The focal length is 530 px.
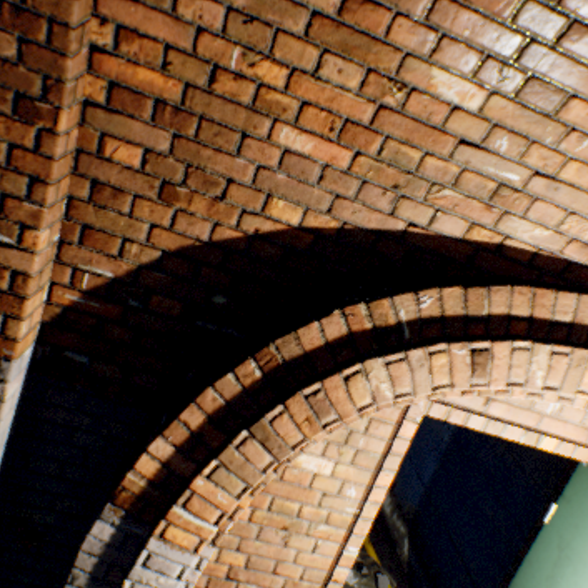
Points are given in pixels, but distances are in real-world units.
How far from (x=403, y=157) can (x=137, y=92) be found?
3.13ft

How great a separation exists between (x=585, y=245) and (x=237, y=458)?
164 cm

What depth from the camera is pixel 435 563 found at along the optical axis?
178 inches

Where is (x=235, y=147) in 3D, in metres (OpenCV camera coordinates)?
(-0.21, -0.53, 1.96)

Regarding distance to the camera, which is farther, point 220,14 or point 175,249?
point 175,249

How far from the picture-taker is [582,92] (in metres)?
1.70

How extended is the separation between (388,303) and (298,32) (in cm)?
100

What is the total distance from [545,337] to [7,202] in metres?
2.10

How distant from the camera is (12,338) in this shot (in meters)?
2.04

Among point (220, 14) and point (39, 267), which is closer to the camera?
point (220, 14)

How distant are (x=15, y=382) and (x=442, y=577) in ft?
12.6

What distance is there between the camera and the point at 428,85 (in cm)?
176

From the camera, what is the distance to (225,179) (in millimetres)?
2027

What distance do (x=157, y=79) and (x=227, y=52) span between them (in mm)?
260

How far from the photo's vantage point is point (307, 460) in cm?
274

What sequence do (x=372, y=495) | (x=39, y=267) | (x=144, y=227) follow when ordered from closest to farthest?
(x=39, y=267)
(x=144, y=227)
(x=372, y=495)

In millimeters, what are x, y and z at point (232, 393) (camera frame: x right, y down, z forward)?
(-244, 403, 2120)

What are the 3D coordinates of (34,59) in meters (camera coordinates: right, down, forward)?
(-0.79, -0.71, 1.67)

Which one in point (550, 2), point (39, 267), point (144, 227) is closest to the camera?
point (550, 2)

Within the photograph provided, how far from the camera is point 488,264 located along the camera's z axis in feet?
7.19

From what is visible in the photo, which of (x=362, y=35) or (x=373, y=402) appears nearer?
(x=362, y=35)

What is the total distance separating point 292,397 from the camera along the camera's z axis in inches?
82.1

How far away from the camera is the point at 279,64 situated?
176 cm
